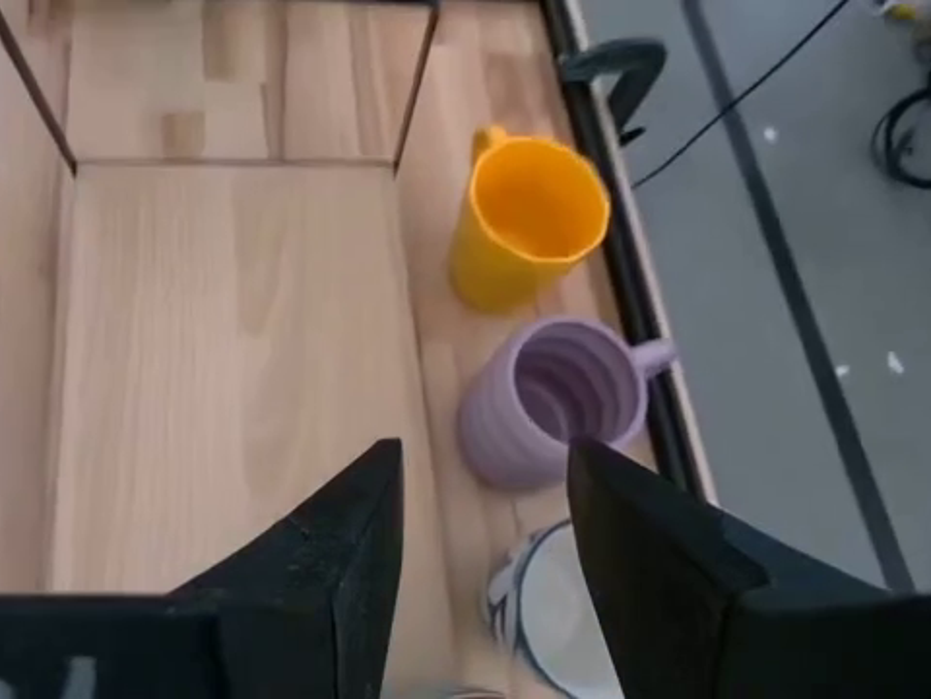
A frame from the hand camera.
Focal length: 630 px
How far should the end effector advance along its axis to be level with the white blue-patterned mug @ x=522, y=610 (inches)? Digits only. 5.5
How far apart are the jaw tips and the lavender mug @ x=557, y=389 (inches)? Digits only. 11.3
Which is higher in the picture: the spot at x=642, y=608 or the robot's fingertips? the robot's fingertips
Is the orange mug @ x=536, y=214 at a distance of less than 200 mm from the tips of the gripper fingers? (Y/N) N
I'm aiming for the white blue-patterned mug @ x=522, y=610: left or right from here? right
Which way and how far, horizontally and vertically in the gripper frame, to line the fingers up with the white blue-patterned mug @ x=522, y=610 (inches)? right by 1.3; down by 6.4
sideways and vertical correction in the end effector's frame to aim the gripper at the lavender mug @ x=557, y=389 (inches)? right by 2.6; down by 4.0
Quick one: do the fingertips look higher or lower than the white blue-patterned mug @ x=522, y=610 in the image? higher
